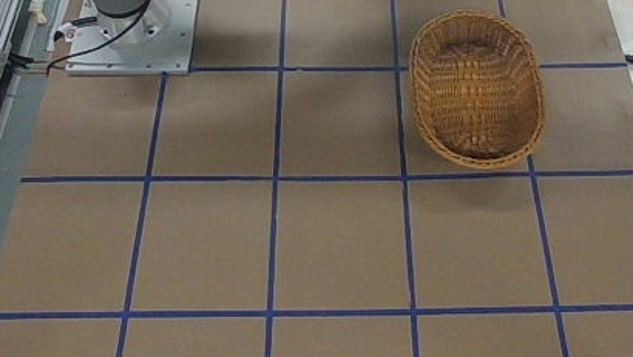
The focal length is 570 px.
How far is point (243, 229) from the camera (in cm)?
101.6
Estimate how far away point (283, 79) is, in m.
1.169
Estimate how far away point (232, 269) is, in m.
0.980
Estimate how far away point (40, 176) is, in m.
1.061
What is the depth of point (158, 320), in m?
0.942
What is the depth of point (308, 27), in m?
1.230
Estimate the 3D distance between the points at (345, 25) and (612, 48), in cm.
56.4
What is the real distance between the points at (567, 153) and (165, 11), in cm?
85.6
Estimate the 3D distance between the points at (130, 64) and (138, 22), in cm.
9.3
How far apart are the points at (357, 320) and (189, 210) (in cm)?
35.5
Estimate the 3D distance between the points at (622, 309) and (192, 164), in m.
0.791
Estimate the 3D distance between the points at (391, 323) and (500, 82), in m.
0.508
